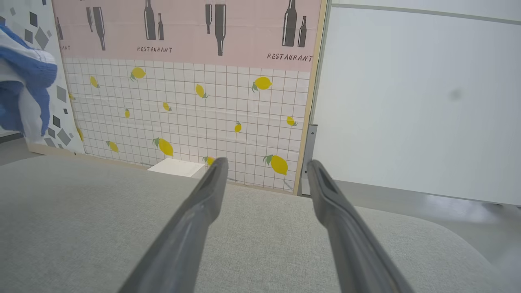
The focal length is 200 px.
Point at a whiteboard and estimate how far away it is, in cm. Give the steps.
Position in the image: (417, 118)
Edge pixels: (413, 190), (434, 15)
Apparent size = sqrt((434 - 413)^2 + (190 - 15)^2) = 176 px
Actual size: about 76.7 cm
Depth = focal length * actual size / apparent size = 200 * 76.7 / 176 = 87.2 cm
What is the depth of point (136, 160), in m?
1.093
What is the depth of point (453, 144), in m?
0.882
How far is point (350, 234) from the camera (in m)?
0.067
